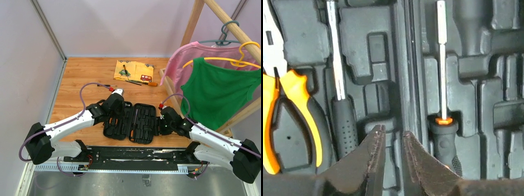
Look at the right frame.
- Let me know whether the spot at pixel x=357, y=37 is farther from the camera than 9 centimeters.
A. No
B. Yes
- B
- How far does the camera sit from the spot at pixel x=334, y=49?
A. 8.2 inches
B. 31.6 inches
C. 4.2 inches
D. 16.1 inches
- A
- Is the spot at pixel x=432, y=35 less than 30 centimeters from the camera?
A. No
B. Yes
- B
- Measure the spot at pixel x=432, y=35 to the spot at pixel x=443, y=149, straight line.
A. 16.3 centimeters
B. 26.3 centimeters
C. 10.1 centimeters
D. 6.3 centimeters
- C
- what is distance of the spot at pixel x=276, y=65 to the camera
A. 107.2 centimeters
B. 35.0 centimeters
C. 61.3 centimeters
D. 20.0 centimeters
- D
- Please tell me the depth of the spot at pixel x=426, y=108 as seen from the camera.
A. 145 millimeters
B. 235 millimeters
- B
